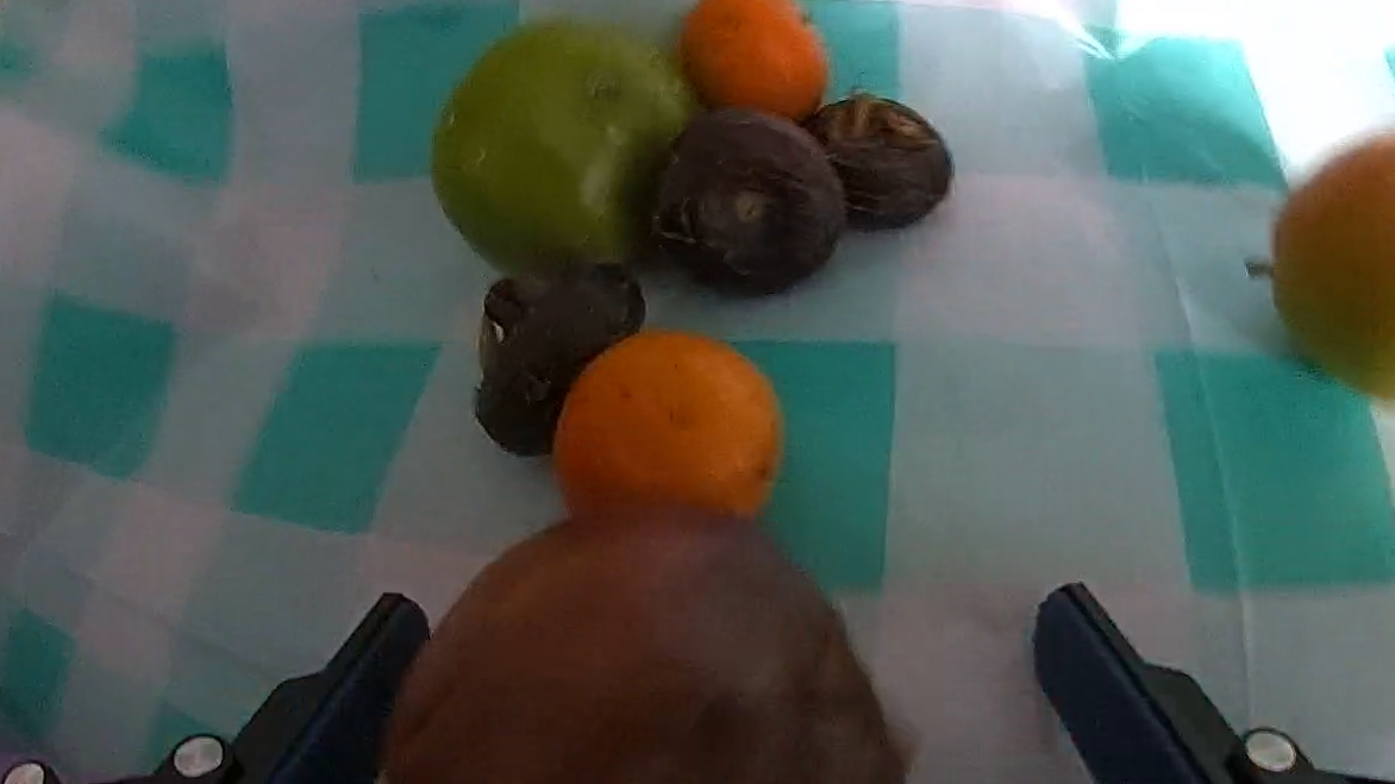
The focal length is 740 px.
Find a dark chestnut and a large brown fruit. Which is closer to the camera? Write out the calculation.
Dark chestnut: pixel (546, 363), depth ≈ 12.8 cm
Large brown fruit: pixel (654, 756), depth ≈ 6.3 cm
Compare the depths: 6.3 < 12.8
Closer: large brown fruit
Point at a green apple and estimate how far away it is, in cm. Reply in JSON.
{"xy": [558, 149], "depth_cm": 14.5}
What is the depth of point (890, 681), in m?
0.114
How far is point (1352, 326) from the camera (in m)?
0.101
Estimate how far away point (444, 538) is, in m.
0.147
